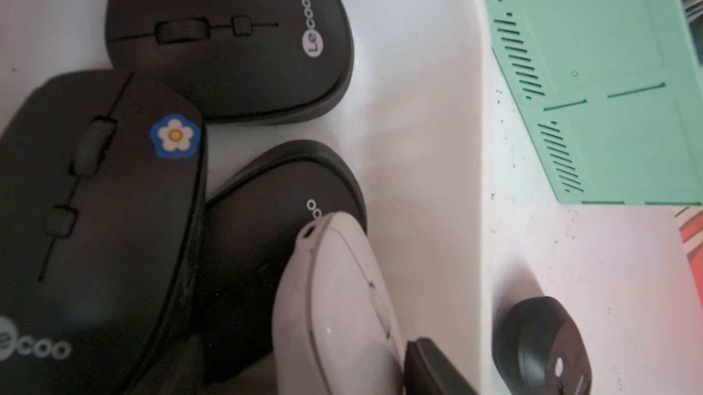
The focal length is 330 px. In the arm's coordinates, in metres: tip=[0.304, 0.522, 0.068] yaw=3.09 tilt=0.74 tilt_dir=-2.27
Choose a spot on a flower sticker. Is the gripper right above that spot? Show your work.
Flower sticker: at (176, 137)
Spot straight below the gripper: (311, 358)
Gap right in the image ≈ -0.039 m
Gap up in the image ≈ 0.058 m
Image right, in the arm's axes = (cos(yaw), sin(yaw)) = (cos(3.09), sin(3.09)) = (-0.999, 0.052)
Image up, in the arm's axes = (-sin(yaw), cos(yaw)) = (-0.052, -0.999)
Move = gap right × image right + gap up × image up = -0.039 × (-0.999, 0.052) + 0.058 × (-0.052, -0.999) = (0.036, -0.060) m
Goal = tip + move = (0.304, 0.522) + (0.036, -0.060) = (0.340, 0.462) m
Length of the move = √(0.036² + (-0.060)²) = 0.070 m
Lined up (within 0.02 m)? 0.070 ≥ 0.02, so no
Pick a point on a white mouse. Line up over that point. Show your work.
White mouse: at (339, 336)
Spot straight below the gripper: (311, 358)
Gap right in the image ≈ -0.004 m
Gap up in the image ≈ 0.012 m
Image right, in the arm's axes = (cos(yaw), sin(yaw)) = (cos(3.09), sin(3.09)) = (-0.999, 0.052)
Image up, in the arm's axes = (-sin(yaw), cos(yaw)) = (-0.052, -0.999)
Move = gap right × image right + gap up × image up = -0.004 × (-0.999, 0.052) + 0.012 × (-0.052, -0.999) = (0.003, -0.012) m
Goal = tip + move = (0.304, 0.522) + (0.003, -0.012) = (0.307, 0.510) m
Length of the move = √(0.003² + (-0.012)²) = 0.012 m
Lined up before moving (within 0.02 m)? 0.012 < 0.02, so yes
